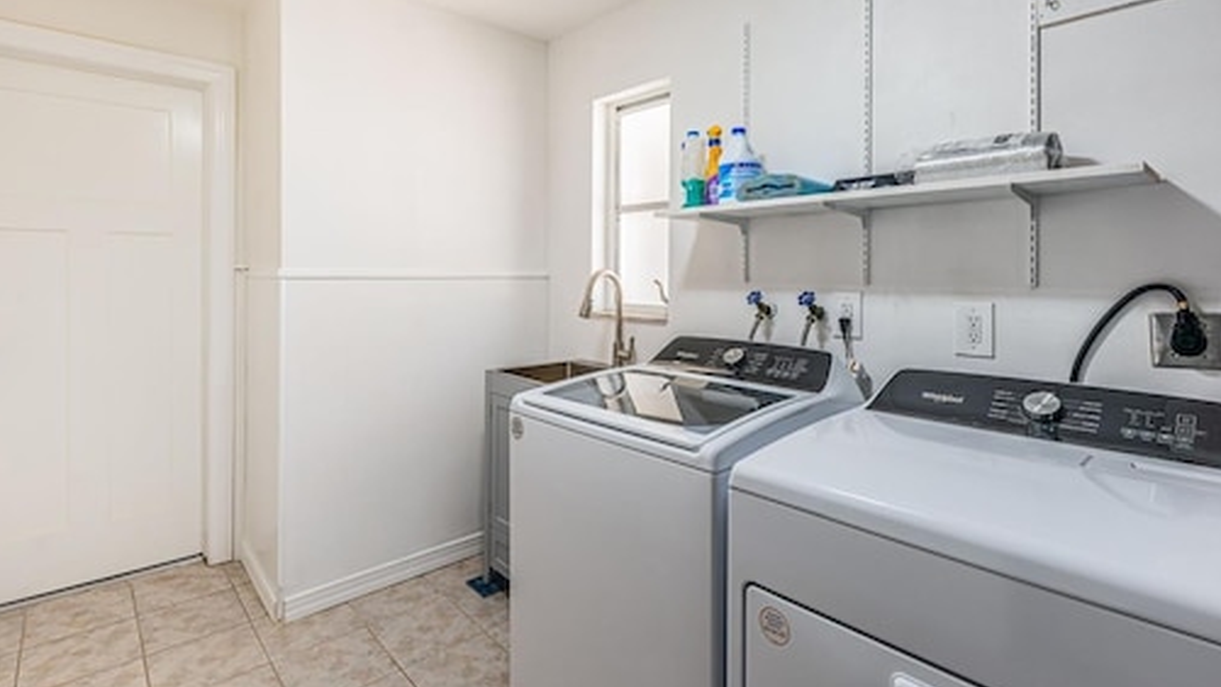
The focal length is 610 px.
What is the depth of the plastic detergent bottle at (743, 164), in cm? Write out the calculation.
Edges: (743, 126), (729, 202)
Real span ≈ 24.3 cm
Apparent span = sqrt((743 - 729)^2 + (202 - 126)^2) = 77 px
Depth = focal length * real span / apparent span = 610 * 24.3 / 77 = 192.5 cm
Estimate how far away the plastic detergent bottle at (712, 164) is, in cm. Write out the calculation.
Edges: (715, 125), (711, 203)
Real span ≈ 26.9 cm
Apparent span = sqrt((715 - 711)^2 + (203 - 125)^2) = 78 px
Depth = focal length * real span / apparent span = 610 * 26.9 / 78 = 210.4 cm
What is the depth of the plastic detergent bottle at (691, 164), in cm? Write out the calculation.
Edges: (692, 130), (692, 207)
Real span ≈ 27.0 cm
Apparent span = 207 - 130 = 77 px
Depth = focal length * real span / apparent span = 610 * 27.0 / 77 = 213.9 cm
